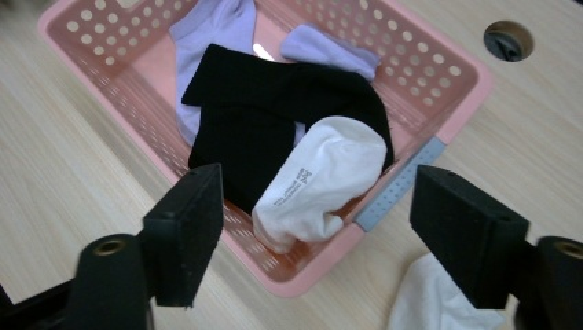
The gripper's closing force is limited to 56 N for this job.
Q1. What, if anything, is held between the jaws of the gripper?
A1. Nothing

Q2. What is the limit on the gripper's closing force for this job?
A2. 56 N

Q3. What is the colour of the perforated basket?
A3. Pink

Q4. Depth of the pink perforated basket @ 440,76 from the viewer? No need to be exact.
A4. 236 mm

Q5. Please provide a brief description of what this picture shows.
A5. A perforated plastic basket containing socks of several colours sits on a light wood-grain surface, with the open black jaws of a gripper in the foreground and another white item lying outside the basket.

